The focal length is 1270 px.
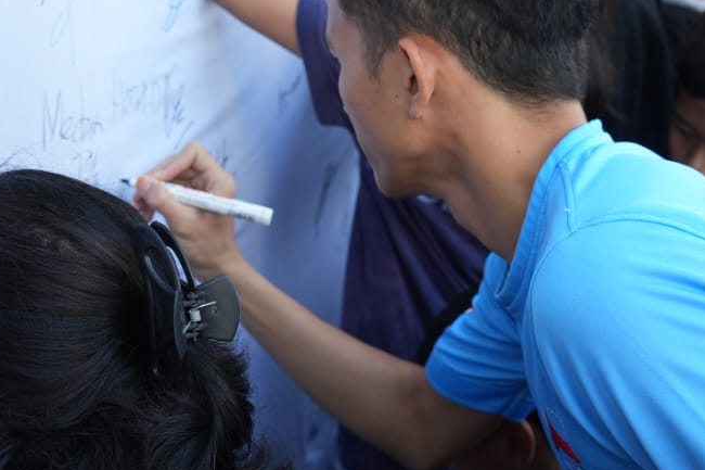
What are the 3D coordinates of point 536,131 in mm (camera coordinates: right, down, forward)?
(203, -114, 1403)

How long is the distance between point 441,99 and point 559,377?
0.35 metres

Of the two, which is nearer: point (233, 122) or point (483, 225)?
point (483, 225)

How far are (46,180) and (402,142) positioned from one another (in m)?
0.40

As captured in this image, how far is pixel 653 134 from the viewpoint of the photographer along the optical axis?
2783mm

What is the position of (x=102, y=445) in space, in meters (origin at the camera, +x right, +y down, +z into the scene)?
(-0.25, 0.21, 1.26)

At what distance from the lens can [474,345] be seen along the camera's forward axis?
173cm

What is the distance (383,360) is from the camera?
195cm

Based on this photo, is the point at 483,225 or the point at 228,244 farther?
the point at 228,244

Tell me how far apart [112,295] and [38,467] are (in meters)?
0.18

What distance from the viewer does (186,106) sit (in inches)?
87.7

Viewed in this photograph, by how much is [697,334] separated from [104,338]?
0.58m

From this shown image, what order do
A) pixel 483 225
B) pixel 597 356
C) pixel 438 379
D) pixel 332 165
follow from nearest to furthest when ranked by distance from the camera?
1. pixel 597 356
2. pixel 483 225
3. pixel 438 379
4. pixel 332 165

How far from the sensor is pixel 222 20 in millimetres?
2326

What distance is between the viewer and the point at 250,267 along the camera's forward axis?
1.96 meters

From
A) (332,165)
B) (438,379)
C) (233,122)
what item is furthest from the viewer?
(332,165)

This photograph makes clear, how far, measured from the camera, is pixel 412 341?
2358 mm

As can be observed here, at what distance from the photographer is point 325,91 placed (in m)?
2.20

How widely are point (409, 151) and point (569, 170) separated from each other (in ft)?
0.68

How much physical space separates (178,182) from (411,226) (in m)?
0.48

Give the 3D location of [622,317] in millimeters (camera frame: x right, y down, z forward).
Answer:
(239, 72, 1139)

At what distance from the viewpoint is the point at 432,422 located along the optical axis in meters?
1.90
